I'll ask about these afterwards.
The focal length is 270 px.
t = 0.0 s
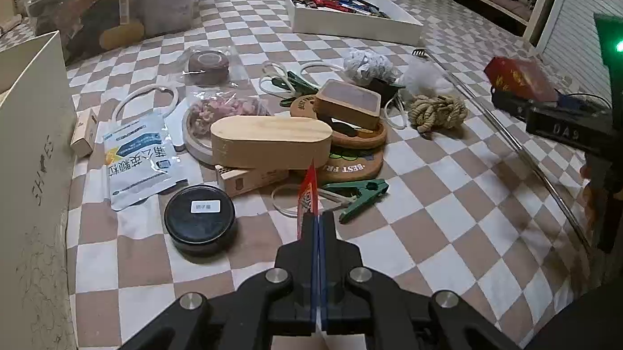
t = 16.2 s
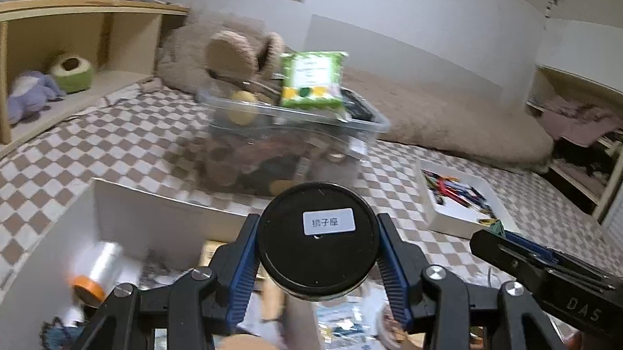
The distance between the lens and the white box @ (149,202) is 0.269 m.
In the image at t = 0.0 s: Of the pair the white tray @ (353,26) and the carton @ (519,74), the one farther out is the white tray.
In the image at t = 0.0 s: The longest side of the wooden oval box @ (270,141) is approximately 0.086 m.
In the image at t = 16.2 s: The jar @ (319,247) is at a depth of 0.098 m.
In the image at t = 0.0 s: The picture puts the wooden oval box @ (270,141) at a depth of 0.186 m.
